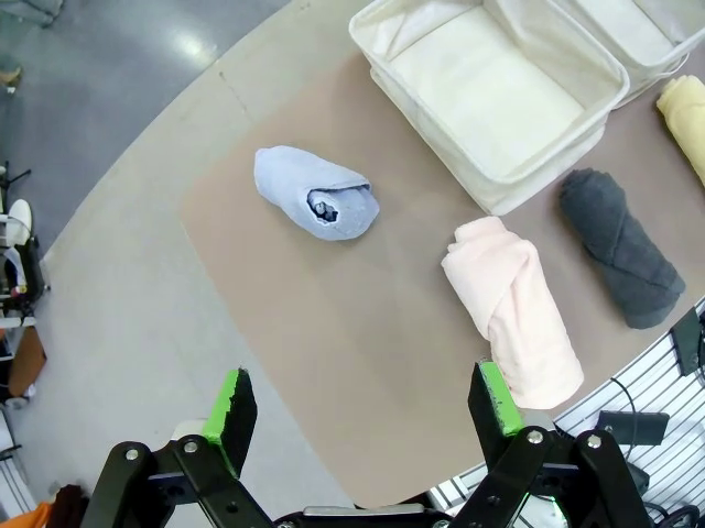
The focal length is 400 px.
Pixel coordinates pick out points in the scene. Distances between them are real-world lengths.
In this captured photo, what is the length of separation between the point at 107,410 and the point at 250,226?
1.916 m

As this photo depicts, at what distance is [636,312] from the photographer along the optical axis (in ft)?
1.264

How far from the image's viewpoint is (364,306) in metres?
0.534

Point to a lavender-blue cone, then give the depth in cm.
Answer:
[317,191], 39.2 cm

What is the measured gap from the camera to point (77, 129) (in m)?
1.964

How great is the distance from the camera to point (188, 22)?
1743 mm

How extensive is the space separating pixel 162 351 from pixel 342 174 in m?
1.587

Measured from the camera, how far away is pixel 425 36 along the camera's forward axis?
506 millimetres

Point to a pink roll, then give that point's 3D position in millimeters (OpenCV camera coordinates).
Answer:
(519, 312), at (185, 49, 410)

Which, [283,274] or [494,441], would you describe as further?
[283,274]

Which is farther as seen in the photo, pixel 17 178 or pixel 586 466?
pixel 17 178

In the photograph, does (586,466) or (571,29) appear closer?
(586,466)

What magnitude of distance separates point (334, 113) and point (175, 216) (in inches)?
53.64

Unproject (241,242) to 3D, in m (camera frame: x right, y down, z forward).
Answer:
(-0.163, -0.039, 0.583)

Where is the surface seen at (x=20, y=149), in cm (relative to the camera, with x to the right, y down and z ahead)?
(-251.9, -91.4, 218.4)

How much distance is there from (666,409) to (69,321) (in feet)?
8.560

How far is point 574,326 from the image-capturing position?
458 millimetres

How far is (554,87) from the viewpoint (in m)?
0.459

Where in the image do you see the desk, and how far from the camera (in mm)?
(332,331), 544 mm

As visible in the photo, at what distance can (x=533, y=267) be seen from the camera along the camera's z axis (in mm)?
411
